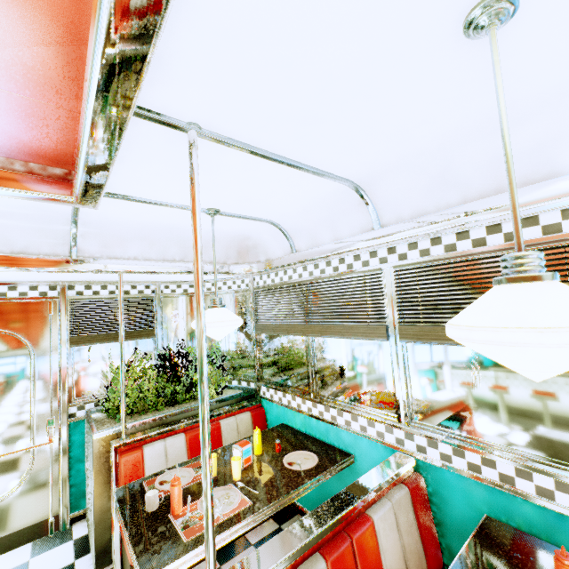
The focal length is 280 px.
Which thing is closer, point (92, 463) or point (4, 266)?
point (4, 266)

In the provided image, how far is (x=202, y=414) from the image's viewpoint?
3.97ft

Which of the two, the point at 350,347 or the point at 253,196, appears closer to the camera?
the point at 253,196

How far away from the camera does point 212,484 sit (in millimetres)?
1201

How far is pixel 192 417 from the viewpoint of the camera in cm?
317

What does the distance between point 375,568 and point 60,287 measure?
382 centimetres

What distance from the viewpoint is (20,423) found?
2992 mm

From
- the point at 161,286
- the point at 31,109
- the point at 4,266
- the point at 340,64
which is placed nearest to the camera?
the point at 340,64

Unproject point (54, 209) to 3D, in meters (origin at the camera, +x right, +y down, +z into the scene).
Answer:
(-1.76, -0.58, 2.18)

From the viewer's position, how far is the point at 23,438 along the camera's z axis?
300cm

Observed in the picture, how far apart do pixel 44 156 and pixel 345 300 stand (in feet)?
7.70

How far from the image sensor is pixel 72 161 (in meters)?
1.74

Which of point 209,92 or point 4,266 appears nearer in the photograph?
point 209,92

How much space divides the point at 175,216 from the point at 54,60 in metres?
1.49

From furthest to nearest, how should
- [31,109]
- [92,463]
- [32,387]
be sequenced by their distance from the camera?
1. [32,387]
2. [92,463]
3. [31,109]

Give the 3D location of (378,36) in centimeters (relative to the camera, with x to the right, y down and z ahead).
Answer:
(31, -81, 93)

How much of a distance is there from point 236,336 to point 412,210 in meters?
2.91

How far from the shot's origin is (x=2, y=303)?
117 inches

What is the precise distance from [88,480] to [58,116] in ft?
11.2

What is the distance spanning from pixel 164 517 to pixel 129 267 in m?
2.04

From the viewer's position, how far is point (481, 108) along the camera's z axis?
4.33ft

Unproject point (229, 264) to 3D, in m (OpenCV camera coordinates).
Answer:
(-0.66, -0.24, 3.42)

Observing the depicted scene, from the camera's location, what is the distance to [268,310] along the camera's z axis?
11.8ft
